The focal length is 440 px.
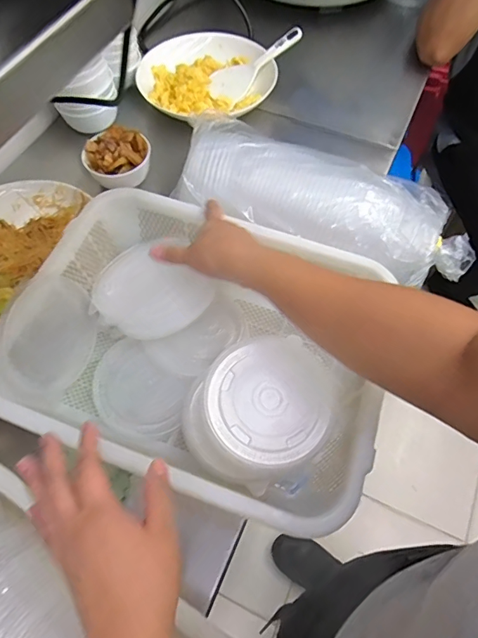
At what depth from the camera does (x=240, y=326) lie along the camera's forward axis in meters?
0.57

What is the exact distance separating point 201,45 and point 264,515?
31.83 inches

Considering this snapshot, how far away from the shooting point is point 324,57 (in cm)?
103.7

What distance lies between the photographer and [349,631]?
29.1 cm

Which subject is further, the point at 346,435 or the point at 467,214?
the point at 467,214

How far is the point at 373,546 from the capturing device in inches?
47.97

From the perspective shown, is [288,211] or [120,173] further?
[120,173]

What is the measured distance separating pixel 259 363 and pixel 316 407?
0.07m

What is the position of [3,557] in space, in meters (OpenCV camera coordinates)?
(-0.206, 0.209, 0.385)

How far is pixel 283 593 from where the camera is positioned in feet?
3.73

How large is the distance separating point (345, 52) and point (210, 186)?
0.72 m

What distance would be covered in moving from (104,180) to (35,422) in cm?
42.2

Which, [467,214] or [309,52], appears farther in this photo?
[467,214]

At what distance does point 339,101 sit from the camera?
1.09m

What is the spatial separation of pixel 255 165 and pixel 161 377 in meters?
0.29

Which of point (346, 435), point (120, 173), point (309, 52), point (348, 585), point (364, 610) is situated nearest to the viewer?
point (364, 610)

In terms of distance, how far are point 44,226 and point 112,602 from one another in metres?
0.55

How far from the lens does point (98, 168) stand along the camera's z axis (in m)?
0.69

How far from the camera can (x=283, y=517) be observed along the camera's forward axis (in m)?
0.40

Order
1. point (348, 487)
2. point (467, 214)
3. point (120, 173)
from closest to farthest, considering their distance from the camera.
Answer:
point (348, 487) → point (120, 173) → point (467, 214)

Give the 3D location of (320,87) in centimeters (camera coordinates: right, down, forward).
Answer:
(19.8, -56.1, 106.8)

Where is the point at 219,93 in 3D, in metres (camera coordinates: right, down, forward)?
(-0.037, -0.418, 0.816)

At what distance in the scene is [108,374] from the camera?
554 mm
